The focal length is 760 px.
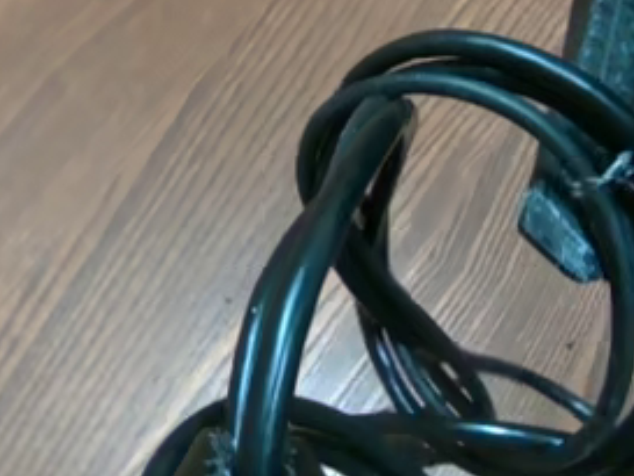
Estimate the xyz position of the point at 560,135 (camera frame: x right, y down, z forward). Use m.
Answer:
(0.035, -0.015, 0.112)

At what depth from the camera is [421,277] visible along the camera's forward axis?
41.1 centimetres

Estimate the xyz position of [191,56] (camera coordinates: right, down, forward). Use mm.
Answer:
(-86, -124, 508)

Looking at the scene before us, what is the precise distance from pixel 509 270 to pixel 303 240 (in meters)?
0.33

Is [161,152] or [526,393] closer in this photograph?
[526,393]

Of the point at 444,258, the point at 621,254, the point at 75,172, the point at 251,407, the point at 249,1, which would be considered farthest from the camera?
the point at 249,1

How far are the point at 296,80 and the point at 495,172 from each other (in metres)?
0.14

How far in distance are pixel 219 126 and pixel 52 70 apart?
0.452 ft

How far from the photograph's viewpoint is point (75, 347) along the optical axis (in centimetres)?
40.9

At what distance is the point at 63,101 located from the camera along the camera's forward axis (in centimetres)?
49.8

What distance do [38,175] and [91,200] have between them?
0.04 metres

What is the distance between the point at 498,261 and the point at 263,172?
14.5 cm

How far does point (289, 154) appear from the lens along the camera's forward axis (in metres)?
0.46

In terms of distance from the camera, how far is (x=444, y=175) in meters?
0.44

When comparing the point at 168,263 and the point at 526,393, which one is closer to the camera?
the point at 526,393

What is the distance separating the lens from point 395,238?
0.42 m

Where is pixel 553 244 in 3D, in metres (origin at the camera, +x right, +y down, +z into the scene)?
(0.036, 0.001, 0.118)

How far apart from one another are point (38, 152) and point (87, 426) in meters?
0.19

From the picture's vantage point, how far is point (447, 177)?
441mm

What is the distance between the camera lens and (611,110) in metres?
0.11

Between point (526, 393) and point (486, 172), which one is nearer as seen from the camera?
point (526, 393)

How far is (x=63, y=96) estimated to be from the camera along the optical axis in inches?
19.70

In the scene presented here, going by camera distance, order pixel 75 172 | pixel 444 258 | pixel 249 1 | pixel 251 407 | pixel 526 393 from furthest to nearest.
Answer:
pixel 249 1 → pixel 75 172 → pixel 444 258 → pixel 526 393 → pixel 251 407
